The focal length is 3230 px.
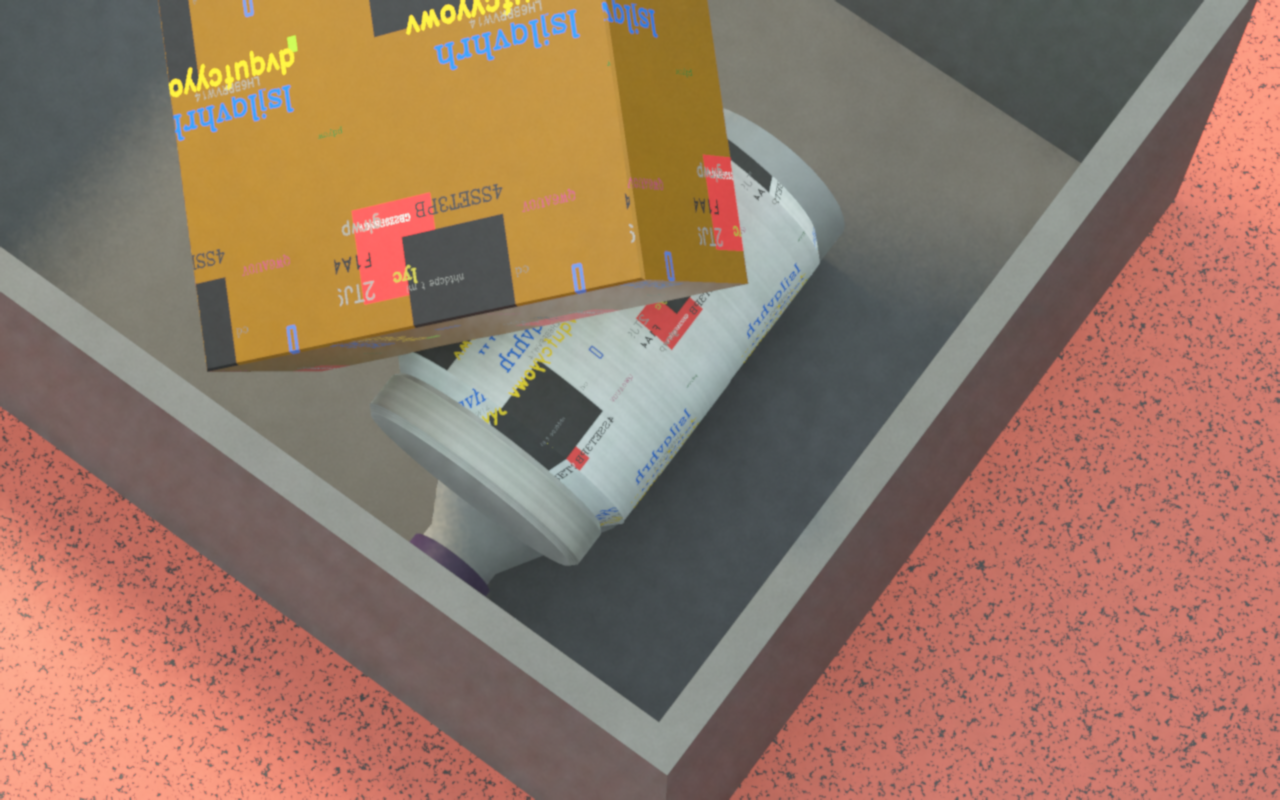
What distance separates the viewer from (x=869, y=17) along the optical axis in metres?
1.127

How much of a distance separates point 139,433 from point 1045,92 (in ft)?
1.090

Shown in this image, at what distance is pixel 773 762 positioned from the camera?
1.047 metres

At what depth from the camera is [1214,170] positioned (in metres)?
1.116

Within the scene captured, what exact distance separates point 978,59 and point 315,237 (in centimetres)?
29.7

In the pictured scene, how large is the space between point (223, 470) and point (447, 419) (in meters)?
0.066

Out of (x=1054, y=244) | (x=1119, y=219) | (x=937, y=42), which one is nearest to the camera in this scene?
(x=1054, y=244)

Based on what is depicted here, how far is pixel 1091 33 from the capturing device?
103.1cm

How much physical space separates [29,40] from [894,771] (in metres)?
0.393

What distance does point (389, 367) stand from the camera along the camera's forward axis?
3.570 feet

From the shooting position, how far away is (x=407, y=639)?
95.5 centimetres

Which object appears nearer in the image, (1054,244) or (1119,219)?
(1054,244)

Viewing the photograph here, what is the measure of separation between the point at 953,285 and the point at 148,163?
28.0 cm

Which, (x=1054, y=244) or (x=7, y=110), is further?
(x=7, y=110)

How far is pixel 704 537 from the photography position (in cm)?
106.9

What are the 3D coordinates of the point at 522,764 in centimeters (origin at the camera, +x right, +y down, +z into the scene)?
(-3.7, 11.3, 100.4)

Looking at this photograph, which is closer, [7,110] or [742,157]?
[742,157]

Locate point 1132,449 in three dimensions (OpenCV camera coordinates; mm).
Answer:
(165, 17, 1083)

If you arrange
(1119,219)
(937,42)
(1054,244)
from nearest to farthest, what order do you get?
(1054,244), (1119,219), (937,42)

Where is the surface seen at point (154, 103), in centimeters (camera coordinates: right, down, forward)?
(-16.9, -10.3, 112.0)

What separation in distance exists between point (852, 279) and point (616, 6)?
0.268 metres

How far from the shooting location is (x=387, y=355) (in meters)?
0.945

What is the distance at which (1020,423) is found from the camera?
3.561 feet
